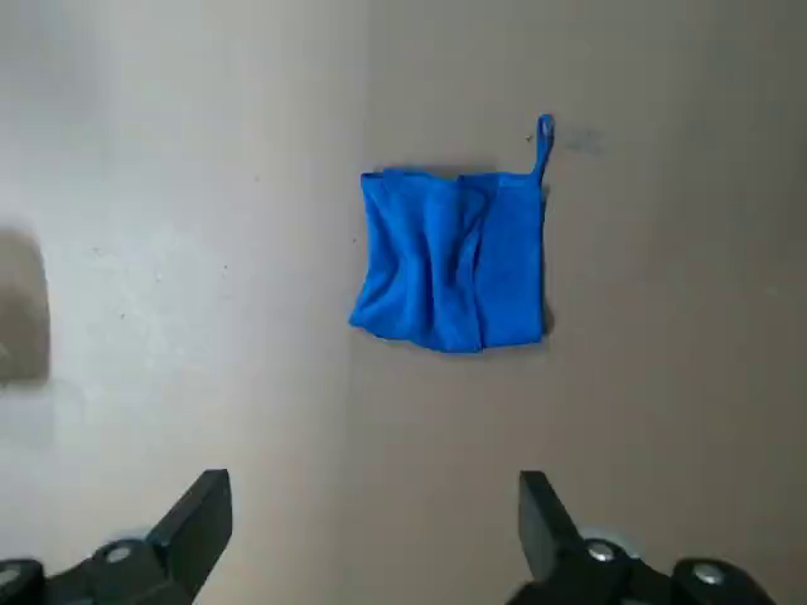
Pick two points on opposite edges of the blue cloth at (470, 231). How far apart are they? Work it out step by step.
True size ~ 14.2 cm
Endpoints: (368, 227), (541, 235)
Apparent size = sqrt((541 - 368)**2 + (235 - 227)**2) = 173 px
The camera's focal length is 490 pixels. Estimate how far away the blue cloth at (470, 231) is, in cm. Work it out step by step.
Depth = focal length * true size / apparent size = 490 * 14.2 / 173 = 40.2 cm
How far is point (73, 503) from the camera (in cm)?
49.0
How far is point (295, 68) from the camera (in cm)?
38.2
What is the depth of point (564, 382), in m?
0.437
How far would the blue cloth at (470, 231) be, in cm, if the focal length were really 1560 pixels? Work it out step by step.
Depth = focal length * true size / apparent size = 1560 * 14.2 / 173 = 128.0 cm
